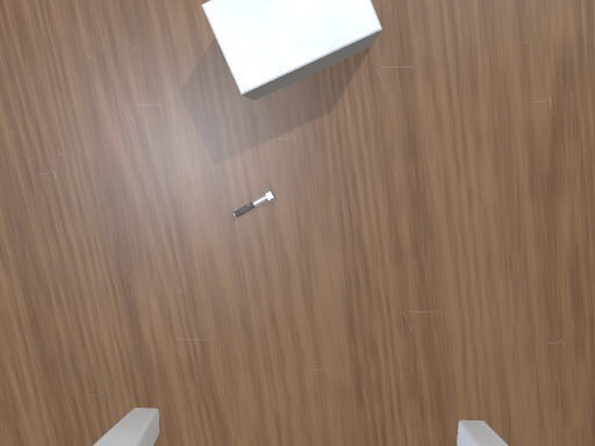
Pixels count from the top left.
- Which is the far one, the spot at pixel column 485, row 232 or the block near column 288, row 38? Reply in plain English.
- The spot at pixel column 485, row 232, it's more distant.
- What's the distance to the spot at pixel column 323, row 256 from the camera position? Reply in plain English.
- 34.9 cm or so.
- Looking at this photo, what's the depth of the bolt near column 256, row 202? Reply in plain English.
- The depth is 33.8 cm.
